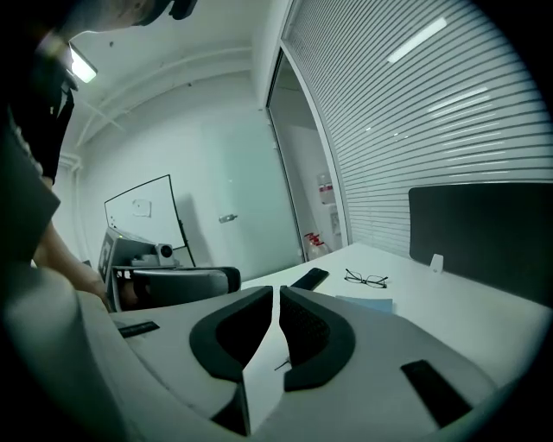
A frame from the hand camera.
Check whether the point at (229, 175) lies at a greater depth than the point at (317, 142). no
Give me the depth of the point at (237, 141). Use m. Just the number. 1.41
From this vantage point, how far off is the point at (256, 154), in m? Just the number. 1.46
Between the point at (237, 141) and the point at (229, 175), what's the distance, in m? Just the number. 0.45
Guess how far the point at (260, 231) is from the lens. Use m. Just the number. 1.54
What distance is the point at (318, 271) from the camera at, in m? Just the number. 0.45
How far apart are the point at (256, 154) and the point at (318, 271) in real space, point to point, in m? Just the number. 1.46
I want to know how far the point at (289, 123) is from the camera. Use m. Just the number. 1.79
